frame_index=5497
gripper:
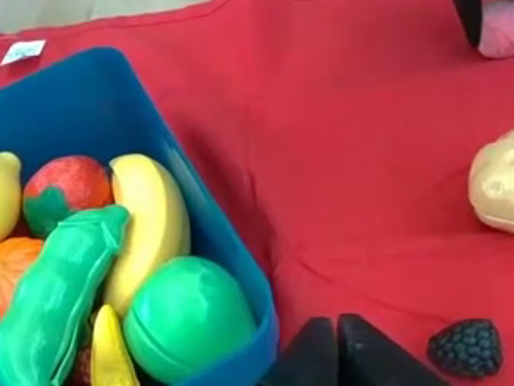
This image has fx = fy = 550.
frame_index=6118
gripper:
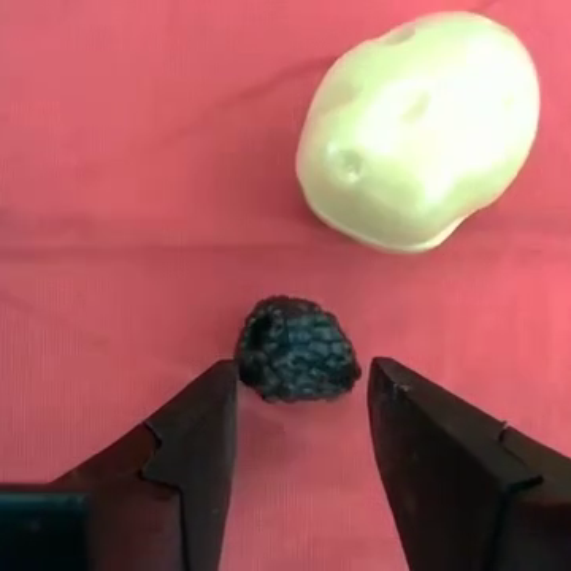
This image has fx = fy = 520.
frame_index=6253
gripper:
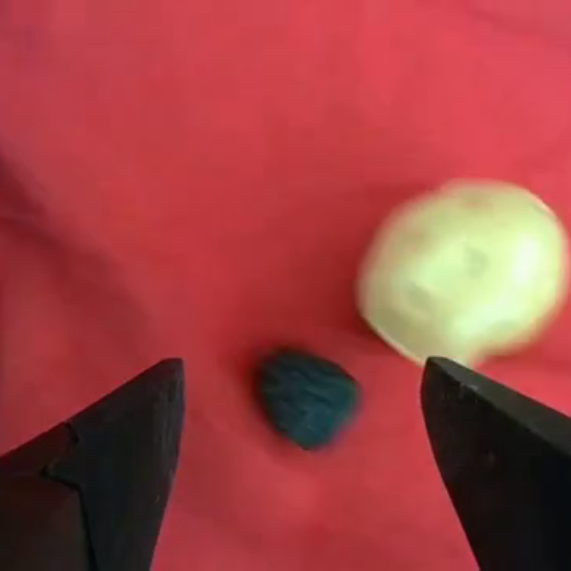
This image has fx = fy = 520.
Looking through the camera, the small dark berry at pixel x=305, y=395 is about 14 cm away.
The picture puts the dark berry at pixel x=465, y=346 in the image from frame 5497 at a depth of 21 cm.
